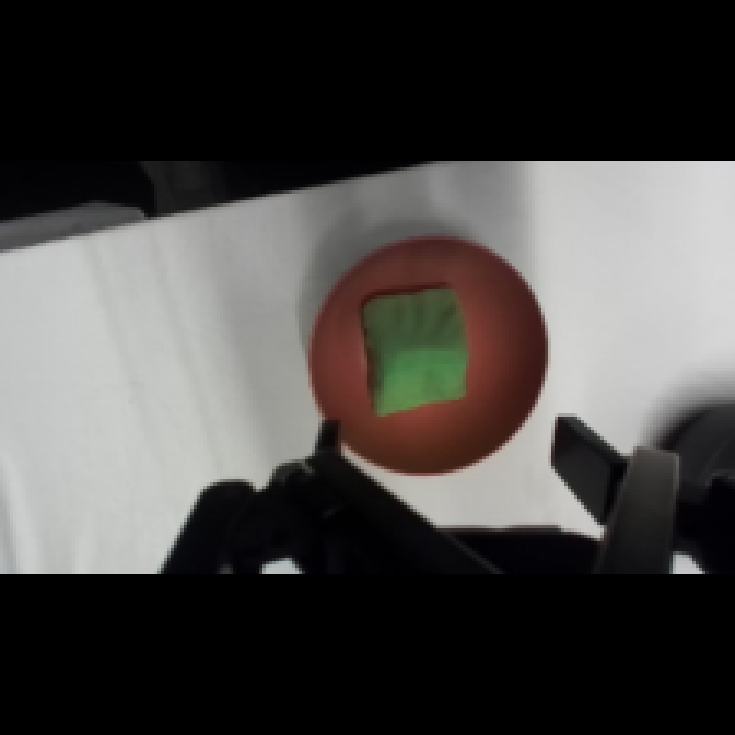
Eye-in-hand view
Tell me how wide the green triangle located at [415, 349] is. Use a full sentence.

Side to side, the width of the green triangle located at [415, 349] is about 7.3 centimeters.

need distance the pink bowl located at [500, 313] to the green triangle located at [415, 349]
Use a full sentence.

The distance separating the pink bowl located at [500, 313] and the green triangle located at [415, 349] is roughly 7.5 centimeters.

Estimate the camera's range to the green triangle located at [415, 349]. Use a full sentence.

The distance between the lens and the green triangle located at [415, 349] is 30.1 centimeters.

